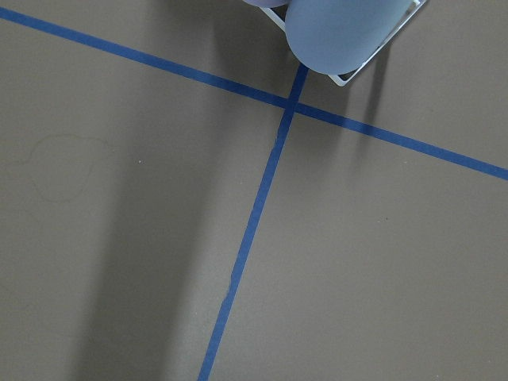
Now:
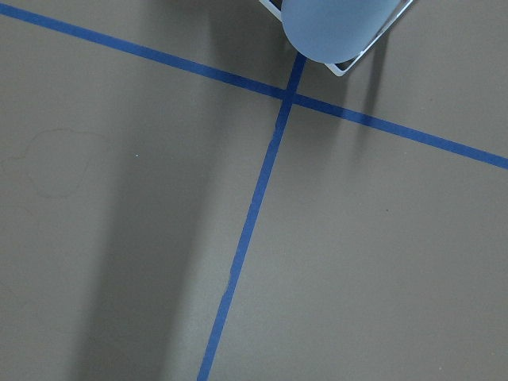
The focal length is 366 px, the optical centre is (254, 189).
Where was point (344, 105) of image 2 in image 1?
[346, 115]
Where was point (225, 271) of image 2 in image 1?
[225, 277]
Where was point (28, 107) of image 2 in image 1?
[32, 112]
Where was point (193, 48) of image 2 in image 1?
[197, 56]
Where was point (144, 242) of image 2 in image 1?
[146, 247]
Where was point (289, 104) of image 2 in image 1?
[291, 113]
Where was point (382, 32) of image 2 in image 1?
[383, 44]
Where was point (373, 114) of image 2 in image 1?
[374, 124]
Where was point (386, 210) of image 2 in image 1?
[386, 219]
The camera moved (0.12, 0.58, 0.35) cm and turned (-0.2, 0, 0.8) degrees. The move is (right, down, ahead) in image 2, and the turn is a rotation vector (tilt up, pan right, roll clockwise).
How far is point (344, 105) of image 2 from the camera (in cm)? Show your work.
Same point in image 1: (346, 115)
Lens distortion: small
Without the rotation = (346, 115) rotated by (0.2, 0, -0.8) degrees = (345, 112)
Parallax in y = 112 - 105 = 7 px, too small to triangulate
Depth ≈ 35.7 cm
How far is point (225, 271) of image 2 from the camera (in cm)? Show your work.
Same point in image 1: (225, 277)
Lens distortion: small
Without the rotation = (225, 277) rotated by (0.2, 0, -0.8) degrees = (226, 276)
Parallax in y = 276 - 271 = 5 px, too small to triangulate
Depth ≈ 36.6 cm
